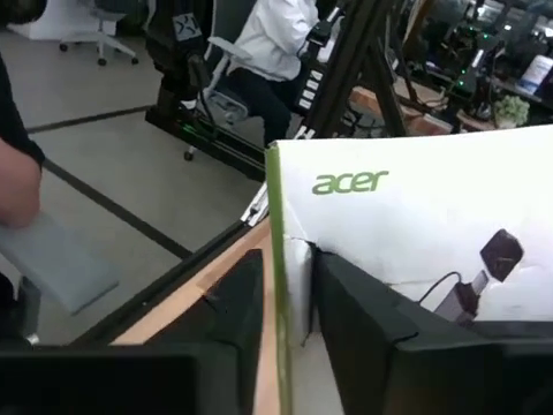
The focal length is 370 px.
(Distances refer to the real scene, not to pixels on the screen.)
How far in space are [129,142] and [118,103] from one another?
1.936ft

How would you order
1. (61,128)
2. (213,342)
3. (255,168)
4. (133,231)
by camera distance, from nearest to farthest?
(213,342), (255,168), (133,231), (61,128)

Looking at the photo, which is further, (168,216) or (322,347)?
(168,216)

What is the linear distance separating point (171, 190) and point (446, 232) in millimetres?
1895

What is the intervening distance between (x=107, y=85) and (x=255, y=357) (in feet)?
10.287

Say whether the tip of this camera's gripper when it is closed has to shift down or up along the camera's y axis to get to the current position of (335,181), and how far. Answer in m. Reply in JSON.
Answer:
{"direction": "up", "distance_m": 0.026}

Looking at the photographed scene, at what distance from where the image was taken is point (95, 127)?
2.186 meters

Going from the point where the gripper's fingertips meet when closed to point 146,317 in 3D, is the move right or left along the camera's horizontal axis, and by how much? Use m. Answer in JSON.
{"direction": "left", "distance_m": 0.110}

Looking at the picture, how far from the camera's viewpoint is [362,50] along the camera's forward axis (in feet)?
1.430

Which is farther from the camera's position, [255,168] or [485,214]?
[255,168]

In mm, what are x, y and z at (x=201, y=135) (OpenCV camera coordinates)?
(-118, -112, 580)

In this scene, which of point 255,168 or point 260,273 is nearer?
point 260,273

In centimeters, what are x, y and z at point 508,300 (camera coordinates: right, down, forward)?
(6.4, 2.6, 10.5)

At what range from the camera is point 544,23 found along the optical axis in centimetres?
287.6

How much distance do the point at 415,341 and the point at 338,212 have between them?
48 millimetres

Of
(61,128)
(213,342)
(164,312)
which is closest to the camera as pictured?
(213,342)

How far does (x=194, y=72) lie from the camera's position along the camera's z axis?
527 millimetres

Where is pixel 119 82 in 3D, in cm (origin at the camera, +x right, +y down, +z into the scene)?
(-124.4, -98.8, 290.5)

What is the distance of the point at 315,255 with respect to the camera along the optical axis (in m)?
0.102

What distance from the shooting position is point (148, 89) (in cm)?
297.4

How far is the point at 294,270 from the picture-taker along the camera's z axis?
0.328 feet

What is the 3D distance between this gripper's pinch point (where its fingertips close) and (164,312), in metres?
0.231

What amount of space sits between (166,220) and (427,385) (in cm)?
172.3

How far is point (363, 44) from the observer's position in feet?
1.422

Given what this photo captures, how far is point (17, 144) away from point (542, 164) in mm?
485

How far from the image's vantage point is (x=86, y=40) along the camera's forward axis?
11.086ft

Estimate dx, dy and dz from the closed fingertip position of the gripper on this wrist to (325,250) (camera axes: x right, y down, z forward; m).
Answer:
(0.007, -0.007, -0.005)
